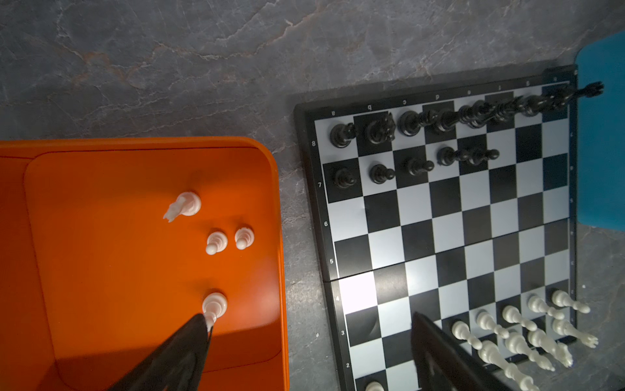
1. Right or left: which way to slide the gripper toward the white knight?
left
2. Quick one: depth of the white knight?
about 156 mm
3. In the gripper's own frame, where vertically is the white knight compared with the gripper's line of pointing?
up by 14 mm
